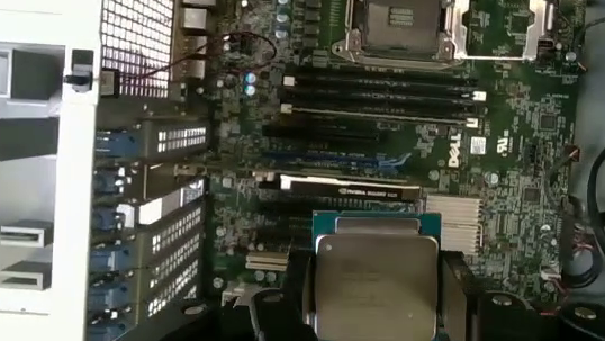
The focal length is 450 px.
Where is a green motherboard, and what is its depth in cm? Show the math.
Position in the image: (397, 66)
Endpoints: (206, 94), (574, 105)
Apparent size = √((574 − 206)² + (105 − 94)²) = 368 px
Physical size ≈ 29.0 cm
Depth = focal length × physical size ÷ apparent size = 450 × 29.0 ÷ 368 = 35.5 cm
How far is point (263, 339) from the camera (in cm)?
9.2
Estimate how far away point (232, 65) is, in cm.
34.6
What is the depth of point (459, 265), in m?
0.148
